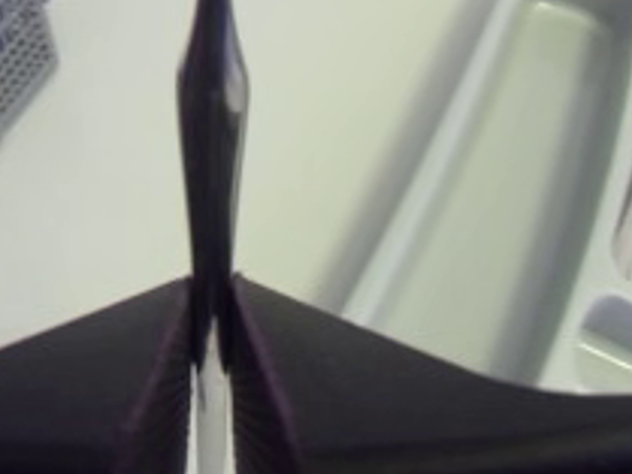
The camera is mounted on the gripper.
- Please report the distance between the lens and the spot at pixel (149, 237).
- 32.6 cm
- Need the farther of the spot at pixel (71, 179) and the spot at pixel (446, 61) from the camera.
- The spot at pixel (446, 61)
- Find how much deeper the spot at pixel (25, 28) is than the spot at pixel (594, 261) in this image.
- 4.7 cm
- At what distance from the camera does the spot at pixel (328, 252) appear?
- 32.9 cm
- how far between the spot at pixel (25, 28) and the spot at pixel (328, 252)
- 19.6 cm
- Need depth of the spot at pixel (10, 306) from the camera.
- 29.9 cm
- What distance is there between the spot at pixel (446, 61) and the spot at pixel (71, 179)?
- 22.8 cm
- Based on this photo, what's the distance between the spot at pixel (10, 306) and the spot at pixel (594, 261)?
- 26.2 cm
